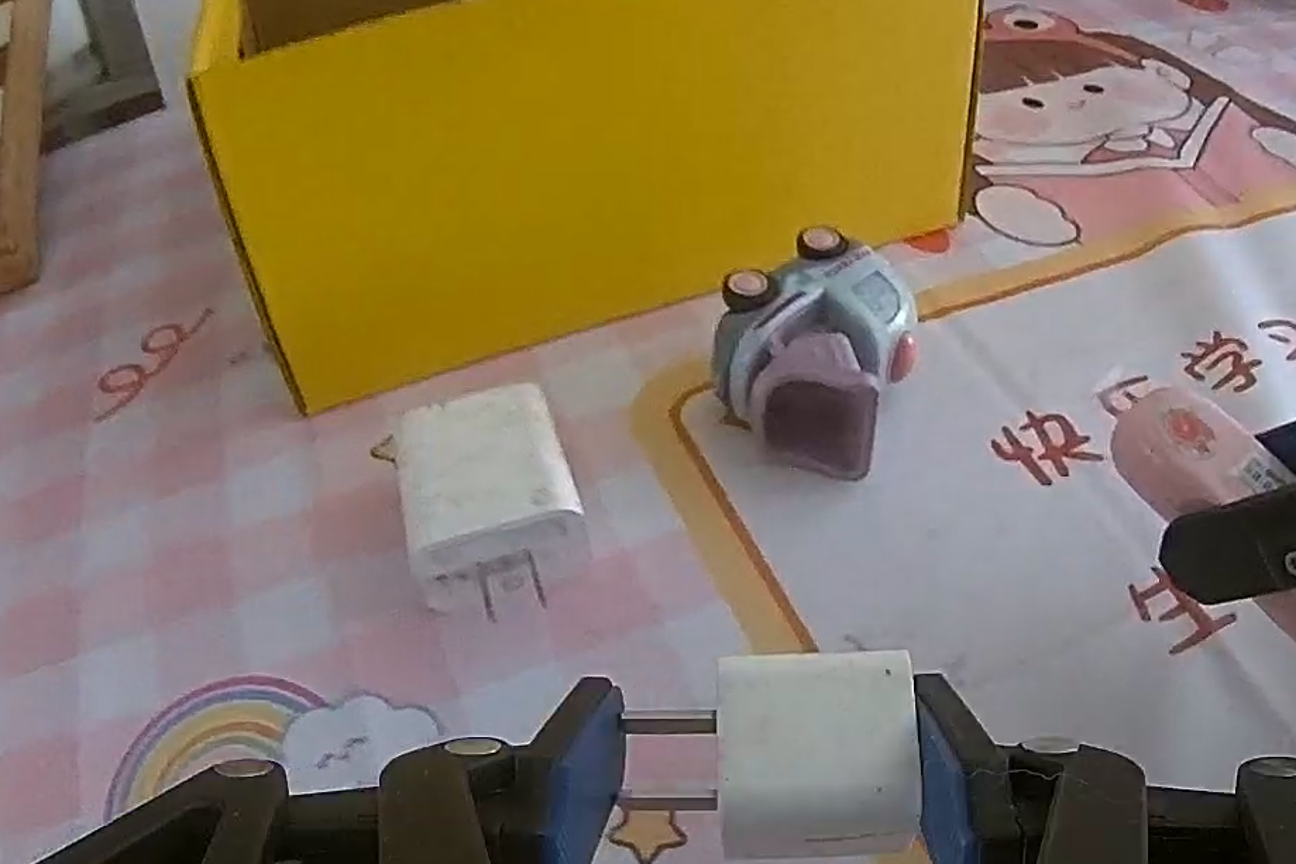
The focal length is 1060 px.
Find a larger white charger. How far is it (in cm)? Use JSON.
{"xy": [487, 496], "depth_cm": 24.9}
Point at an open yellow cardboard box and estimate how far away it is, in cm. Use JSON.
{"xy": [585, 151], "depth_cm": 29.2}
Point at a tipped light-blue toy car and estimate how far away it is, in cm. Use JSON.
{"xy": [818, 355], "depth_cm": 27.2}
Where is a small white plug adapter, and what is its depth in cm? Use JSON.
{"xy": [818, 774], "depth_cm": 13.0}
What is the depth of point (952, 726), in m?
0.12
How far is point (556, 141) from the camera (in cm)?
28.7
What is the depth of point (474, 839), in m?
0.08
